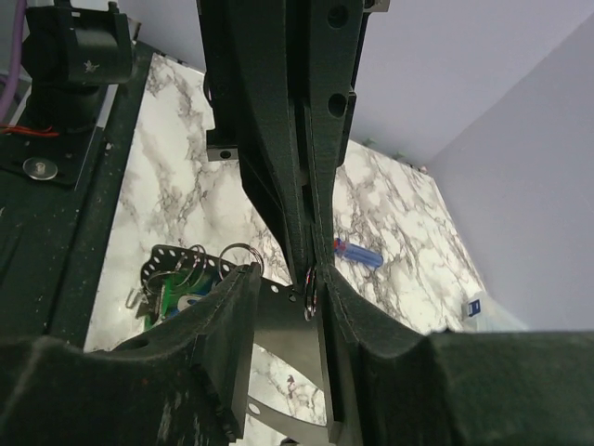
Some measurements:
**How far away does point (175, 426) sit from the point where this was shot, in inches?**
2.6 in.

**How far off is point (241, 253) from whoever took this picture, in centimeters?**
It's 46.6 cm away.

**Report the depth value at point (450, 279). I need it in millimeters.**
Estimated at 707 mm.

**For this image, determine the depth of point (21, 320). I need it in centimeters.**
30.3 cm, roughly.

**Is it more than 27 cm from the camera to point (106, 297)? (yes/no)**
yes

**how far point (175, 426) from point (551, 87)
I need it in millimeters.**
That's roughly 925 mm.

